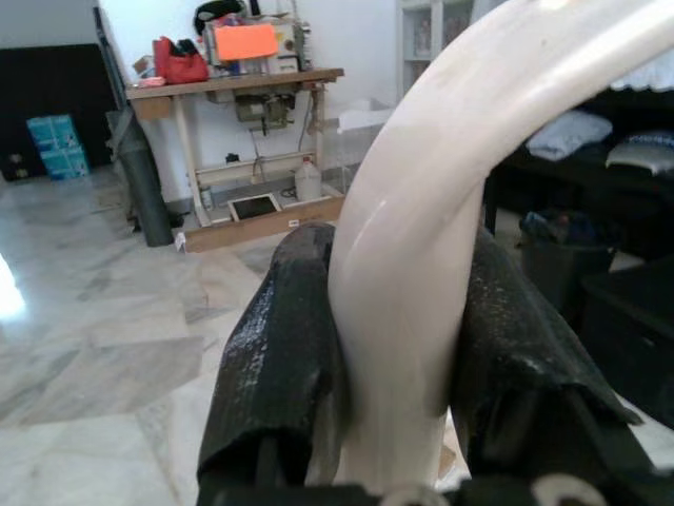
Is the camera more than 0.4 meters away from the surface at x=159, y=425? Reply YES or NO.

YES.

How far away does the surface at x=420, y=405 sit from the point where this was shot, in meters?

The camera is 0.071 meters from the surface at x=420, y=405.

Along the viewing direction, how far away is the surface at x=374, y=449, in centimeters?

It's about 7.6 centimeters away.

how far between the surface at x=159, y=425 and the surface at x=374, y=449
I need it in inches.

Just about 44.1 inches.

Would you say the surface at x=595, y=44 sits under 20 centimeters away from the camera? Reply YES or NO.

YES.

